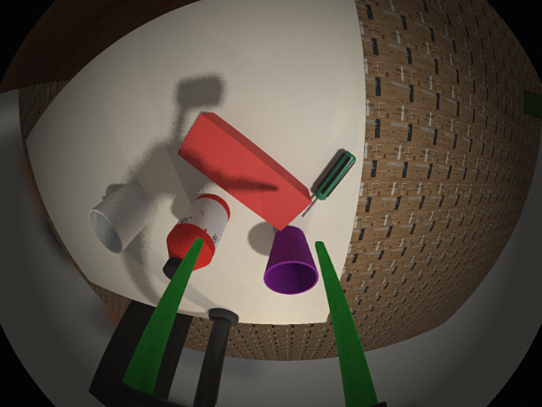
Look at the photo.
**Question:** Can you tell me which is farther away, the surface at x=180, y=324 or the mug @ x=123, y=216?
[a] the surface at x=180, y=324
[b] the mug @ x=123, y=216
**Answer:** [a] the surface at x=180, y=324

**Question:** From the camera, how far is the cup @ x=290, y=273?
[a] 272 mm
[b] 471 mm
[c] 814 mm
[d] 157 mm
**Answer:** [a] 272 mm

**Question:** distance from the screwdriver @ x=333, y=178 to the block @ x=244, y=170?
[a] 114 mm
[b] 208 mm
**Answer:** [a] 114 mm

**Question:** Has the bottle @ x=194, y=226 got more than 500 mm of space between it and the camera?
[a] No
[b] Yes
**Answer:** [a] No

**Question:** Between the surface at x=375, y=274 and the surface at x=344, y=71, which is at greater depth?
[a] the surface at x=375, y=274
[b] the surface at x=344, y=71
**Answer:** [a] the surface at x=375, y=274

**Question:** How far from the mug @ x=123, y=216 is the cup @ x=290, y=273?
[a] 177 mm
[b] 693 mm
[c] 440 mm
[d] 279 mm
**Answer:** [d] 279 mm

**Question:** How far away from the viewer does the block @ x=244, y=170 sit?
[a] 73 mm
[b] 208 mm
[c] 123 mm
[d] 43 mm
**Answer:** [b] 208 mm

